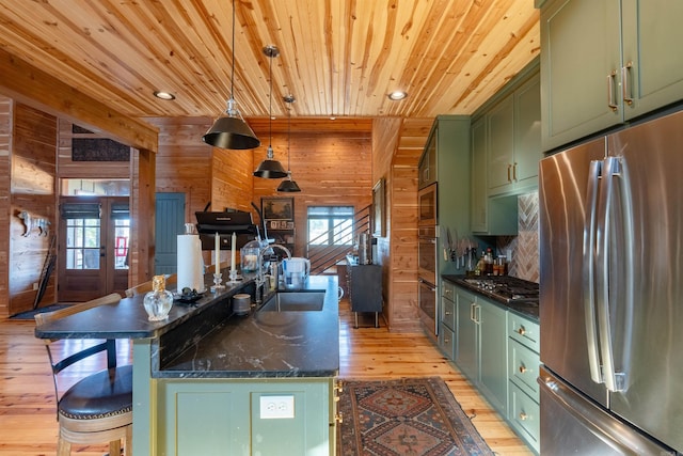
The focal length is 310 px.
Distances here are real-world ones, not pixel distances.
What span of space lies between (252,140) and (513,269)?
2.83m

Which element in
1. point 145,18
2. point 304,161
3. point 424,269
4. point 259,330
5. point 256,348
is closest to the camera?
point 256,348

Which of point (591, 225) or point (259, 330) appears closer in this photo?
point (591, 225)

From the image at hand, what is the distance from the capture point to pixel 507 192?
2.74m

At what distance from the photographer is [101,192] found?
689cm

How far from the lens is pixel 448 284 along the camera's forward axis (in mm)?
3393

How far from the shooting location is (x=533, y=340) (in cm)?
190

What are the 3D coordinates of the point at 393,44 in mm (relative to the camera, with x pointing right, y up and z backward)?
(362, 1283, -2180)

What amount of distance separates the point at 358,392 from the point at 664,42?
112 inches

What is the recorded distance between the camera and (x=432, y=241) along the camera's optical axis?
12.1ft

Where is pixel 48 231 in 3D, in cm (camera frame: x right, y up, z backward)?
(-580, -6, -617)

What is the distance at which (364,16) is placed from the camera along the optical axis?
6.23 feet

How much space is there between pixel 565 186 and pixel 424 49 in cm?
146

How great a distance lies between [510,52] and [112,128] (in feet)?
13.1

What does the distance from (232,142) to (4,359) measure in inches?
153

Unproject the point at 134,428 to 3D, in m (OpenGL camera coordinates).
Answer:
(-0.77, -0.75, -1.16)

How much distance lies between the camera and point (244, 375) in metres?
1.17

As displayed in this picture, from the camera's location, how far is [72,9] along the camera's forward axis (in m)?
1.87

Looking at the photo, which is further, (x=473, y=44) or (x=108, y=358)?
(x=473, y=44)

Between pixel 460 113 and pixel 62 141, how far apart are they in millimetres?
7554

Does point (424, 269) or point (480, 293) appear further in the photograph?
point (424, 269)

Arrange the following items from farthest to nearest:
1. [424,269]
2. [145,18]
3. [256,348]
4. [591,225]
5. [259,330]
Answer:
[424,269] → [145,18] → [259,330] → [256,348] → [591,225]

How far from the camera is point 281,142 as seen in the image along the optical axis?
8531mm
